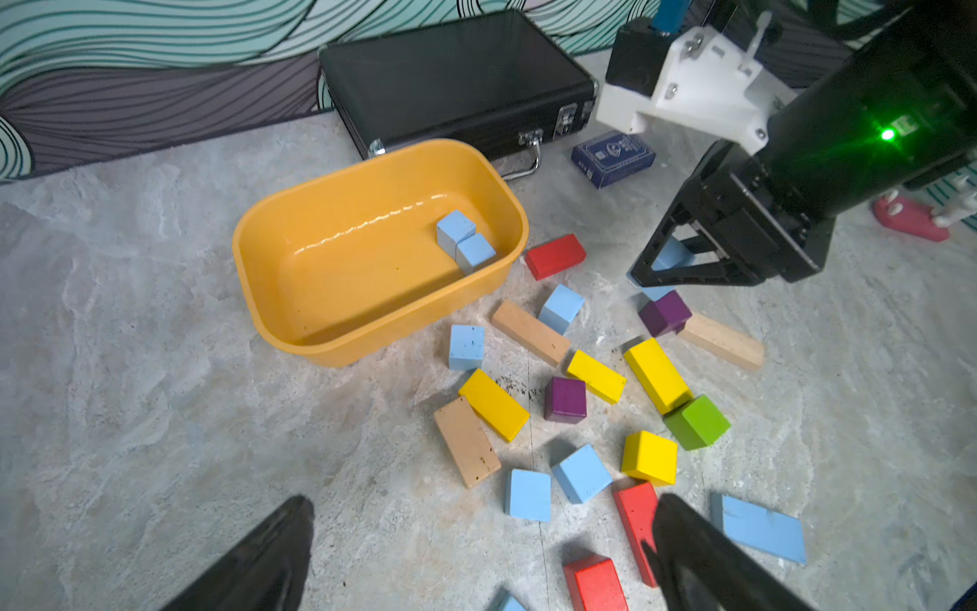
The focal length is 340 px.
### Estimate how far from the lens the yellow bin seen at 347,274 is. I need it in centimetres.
The yellow bin seen at 347,274 appears at a camera distance of 35.4 cm.

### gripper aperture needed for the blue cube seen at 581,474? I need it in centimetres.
The blue cube seen at 581,474 has a width of 3.5 cm.

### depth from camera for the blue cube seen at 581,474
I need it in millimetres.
The blue cube seen at 581,474 appears at a camera distance of 259 mm.

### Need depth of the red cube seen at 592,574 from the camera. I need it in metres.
The distance between the lens and the red cube seen at 592,574 is 0.232 m.

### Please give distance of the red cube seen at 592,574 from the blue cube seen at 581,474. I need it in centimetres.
Straight-line distance, the red cube seen at 592,574 to the blue cube seen at 581,474: 5.8 cm.

